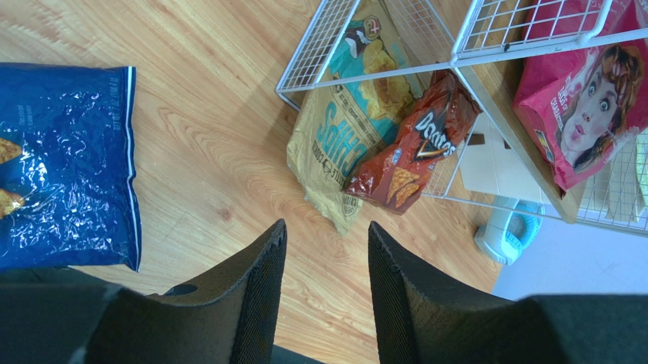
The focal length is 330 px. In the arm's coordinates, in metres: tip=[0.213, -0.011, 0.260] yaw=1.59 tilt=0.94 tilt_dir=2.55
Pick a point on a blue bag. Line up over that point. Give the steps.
Blue bag: pixel (68, 167)
Where the gripper would land: (179, 172)
Offset right in the image ≈ -0.093 m
Offset up in the image ≈ 0.015 m
Image right, in the arm's axes = (cos(yaw), sin(yaw)) = (cos(1.59), sin(1.59)) = (-0.019, 1.000)
Image up, in the arm's axes = (-sin(yaw), cos(yaw)) = (-1.000, -0.019)
Move = offset right · image right + offset up · image up = -0.093 · (-0.019, 1.000) + 0.015 · (-1.000, -0.019) = (-0.013, -0.093) m
New position = tip + move = (0.213, -0.011) + (-0.013, -0.093) = (0.200, -0.104) m
Distance to move = √((-0.013)² + (-0.093)²) = 0.094 m
Lined up before moving (within 0.02 m)? 0.094 ≥ 0.02, so no
